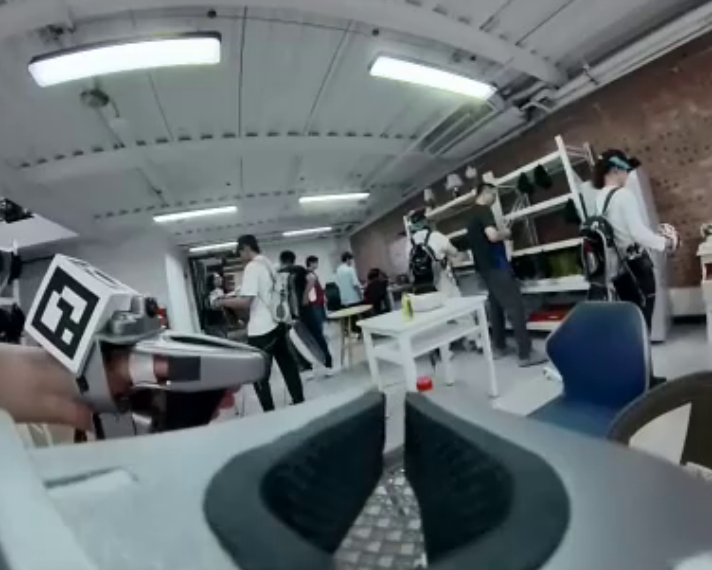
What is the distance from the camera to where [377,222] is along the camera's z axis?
17.015ft

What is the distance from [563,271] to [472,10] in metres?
2.57

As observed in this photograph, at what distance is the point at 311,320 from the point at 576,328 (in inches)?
119.17

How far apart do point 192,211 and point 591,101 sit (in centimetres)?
524.9

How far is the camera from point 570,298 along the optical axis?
2755 mm

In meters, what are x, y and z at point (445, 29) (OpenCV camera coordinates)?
(0.602, -1.856, 1.519)

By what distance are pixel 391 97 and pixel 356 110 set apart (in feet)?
1.34

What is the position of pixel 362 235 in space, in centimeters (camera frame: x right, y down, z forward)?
(11.8, -94.5, 543.0)

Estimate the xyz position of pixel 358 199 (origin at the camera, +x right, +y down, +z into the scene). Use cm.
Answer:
(3.1, -154.1, 501.9)

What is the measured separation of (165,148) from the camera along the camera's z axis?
257.3 centimetres

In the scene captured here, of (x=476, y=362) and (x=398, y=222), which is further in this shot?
(x=398, y=222)

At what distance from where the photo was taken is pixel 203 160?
315.8 centimetres

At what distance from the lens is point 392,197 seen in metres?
5.07

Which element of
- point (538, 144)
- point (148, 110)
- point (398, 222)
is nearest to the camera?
point (148, 110)

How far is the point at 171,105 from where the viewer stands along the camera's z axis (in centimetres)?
205.2

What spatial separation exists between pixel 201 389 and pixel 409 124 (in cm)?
373.5

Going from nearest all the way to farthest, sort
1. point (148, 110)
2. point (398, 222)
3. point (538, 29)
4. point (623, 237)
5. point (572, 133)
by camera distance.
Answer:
point (623, 237) → point (538, 29) → point (148, 110) → point (572, 133) → point (398, 222)

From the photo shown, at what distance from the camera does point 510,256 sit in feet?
9.53

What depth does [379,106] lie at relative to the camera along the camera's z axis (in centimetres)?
275.0

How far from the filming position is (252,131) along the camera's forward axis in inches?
110.81

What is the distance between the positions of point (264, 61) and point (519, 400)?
10.577 feet

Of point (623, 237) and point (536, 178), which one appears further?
point (536, 178)

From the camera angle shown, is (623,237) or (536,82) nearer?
(623,237)
